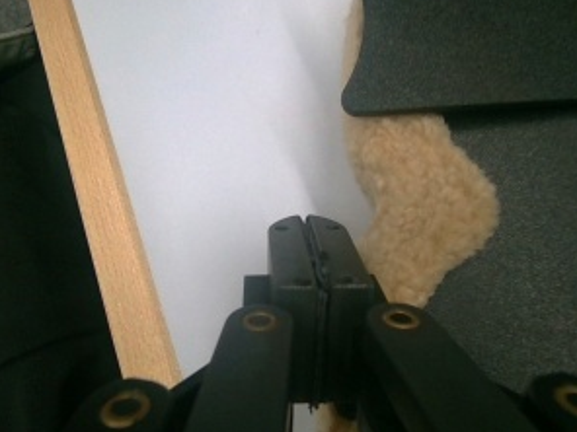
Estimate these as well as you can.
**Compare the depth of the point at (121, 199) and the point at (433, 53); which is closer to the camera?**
the point at (433, 53)

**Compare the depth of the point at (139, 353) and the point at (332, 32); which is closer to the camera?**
the point at (139, 353)

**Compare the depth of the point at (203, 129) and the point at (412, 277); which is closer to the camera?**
the point at (412, 277)

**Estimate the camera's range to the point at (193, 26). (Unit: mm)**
156 millimetres

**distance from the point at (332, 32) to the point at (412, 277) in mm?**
99 millimetres

